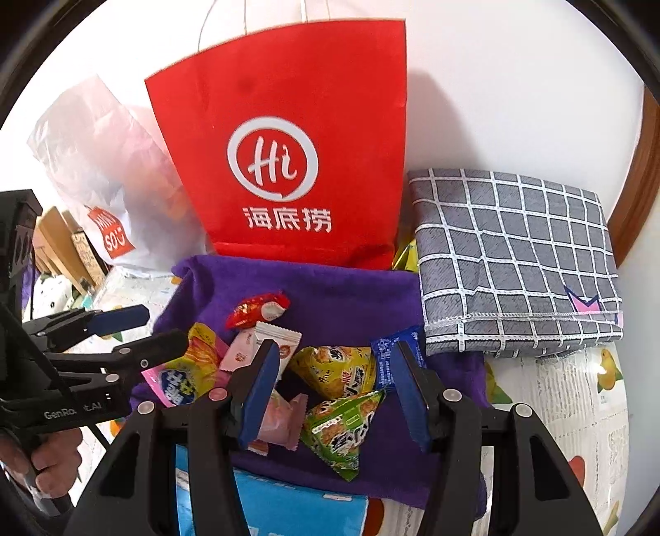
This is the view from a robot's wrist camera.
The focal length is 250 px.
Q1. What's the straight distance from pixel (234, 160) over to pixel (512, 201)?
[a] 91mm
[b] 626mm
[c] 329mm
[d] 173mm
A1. c

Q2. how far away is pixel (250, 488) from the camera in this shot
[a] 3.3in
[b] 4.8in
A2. b

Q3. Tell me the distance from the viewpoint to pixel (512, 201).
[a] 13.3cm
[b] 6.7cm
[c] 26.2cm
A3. c

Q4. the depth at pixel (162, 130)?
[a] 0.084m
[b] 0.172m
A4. b

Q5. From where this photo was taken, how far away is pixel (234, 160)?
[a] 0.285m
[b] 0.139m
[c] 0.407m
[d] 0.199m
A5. d

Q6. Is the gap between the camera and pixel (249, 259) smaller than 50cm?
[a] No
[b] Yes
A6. b

